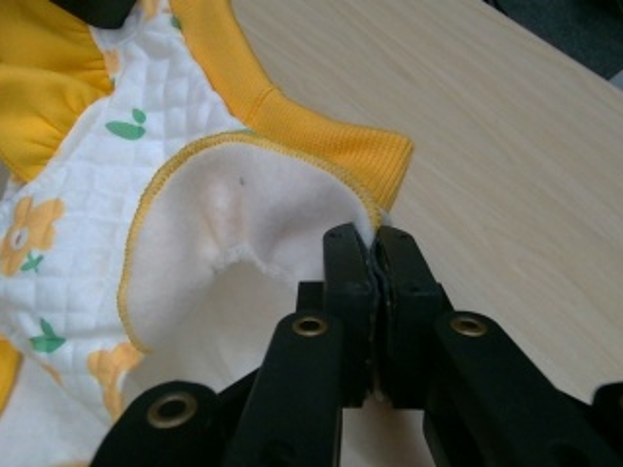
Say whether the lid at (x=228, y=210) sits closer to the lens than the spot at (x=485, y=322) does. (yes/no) No lid in this image.
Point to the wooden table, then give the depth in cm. (x=540, y=176), 26cm
